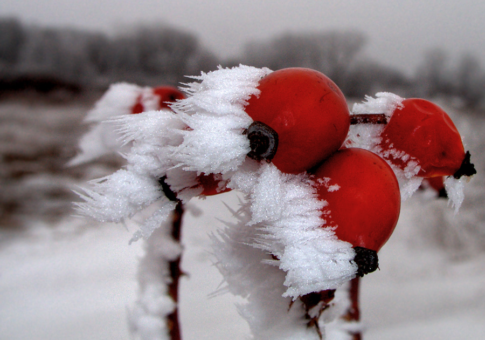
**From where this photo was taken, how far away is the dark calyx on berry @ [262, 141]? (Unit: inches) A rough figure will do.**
2 in.

